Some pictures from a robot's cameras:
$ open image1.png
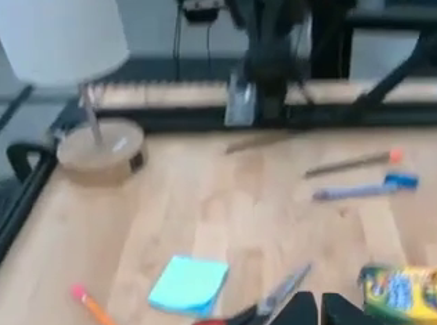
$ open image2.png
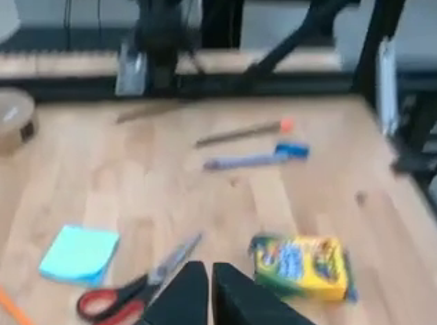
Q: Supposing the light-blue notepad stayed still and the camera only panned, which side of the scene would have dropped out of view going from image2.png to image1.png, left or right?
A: right
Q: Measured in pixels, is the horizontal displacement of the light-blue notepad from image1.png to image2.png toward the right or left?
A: left
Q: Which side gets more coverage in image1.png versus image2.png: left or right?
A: left
